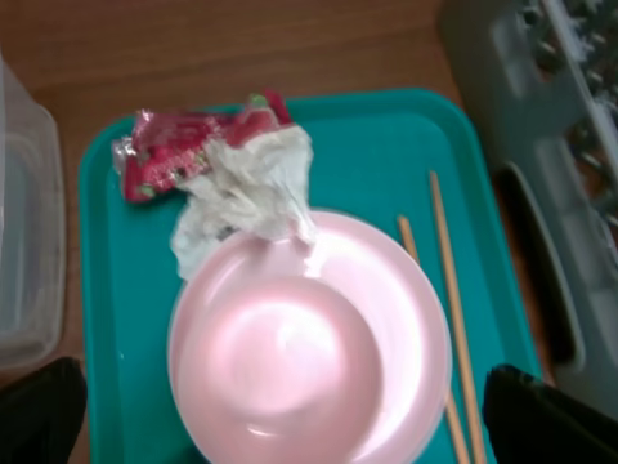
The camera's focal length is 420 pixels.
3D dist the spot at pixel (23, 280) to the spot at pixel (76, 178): 8 cm.
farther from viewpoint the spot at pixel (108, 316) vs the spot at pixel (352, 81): The spot at pixel (352, 81).
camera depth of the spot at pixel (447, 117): 35 cm.
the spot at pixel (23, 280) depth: 26 cm.
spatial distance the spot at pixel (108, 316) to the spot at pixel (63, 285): 4 cm.
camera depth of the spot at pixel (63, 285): 28 cm.
